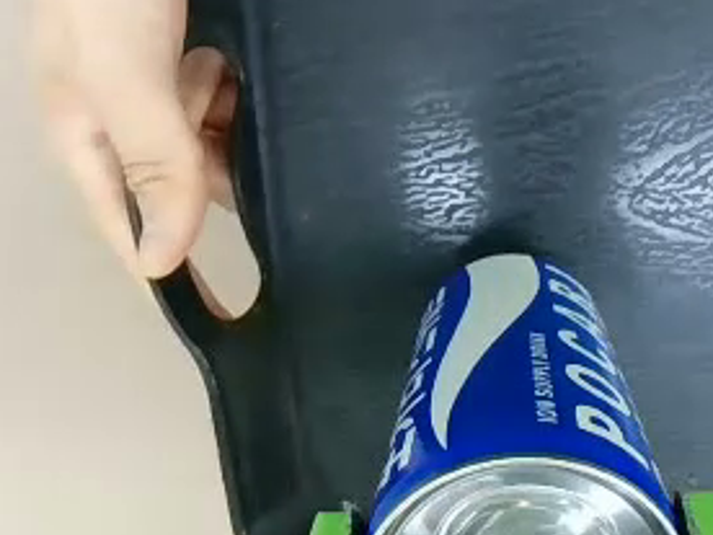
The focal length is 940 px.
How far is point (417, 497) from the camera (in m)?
0.131
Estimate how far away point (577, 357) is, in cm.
17.7
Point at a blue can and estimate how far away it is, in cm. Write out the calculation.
Position in the image: (517, 445)
Edges: (378, 491), (667, 491)
Size in the image = 667 − 378 = 289 px
Actual size ≈ 4.3 cm
Depth = focal length × actual size ÷ size in the image = 940 × 4.3 ÷ 289 = 14.0 cm
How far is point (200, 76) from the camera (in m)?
0.263
